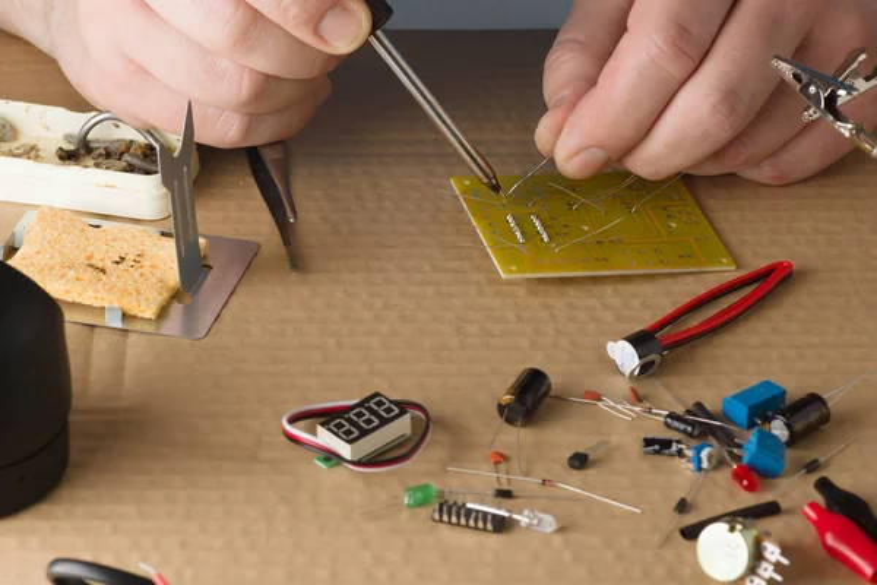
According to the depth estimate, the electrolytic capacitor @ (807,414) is 44.9 cm from the camera.
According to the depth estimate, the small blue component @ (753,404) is 45.2 cm from the camera.
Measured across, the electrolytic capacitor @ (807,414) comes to 1.0 cm.
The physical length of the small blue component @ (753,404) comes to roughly 1.8 cm.
